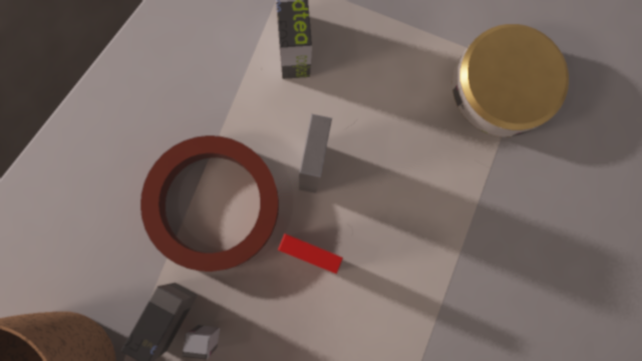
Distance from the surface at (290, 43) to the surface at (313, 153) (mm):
87 millimeters
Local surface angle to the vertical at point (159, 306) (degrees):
90°
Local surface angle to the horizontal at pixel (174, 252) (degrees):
0°
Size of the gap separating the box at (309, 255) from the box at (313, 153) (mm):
38 millimeters
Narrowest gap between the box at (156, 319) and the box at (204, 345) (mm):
11 millimeters
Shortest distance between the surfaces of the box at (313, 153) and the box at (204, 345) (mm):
123 millimeters
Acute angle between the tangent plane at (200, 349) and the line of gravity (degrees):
90°
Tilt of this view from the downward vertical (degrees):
7°
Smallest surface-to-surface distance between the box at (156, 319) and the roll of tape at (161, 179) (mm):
15 millimeters
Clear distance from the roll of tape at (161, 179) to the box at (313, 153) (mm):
17 millimeters
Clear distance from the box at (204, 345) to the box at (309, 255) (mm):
75 millimeters
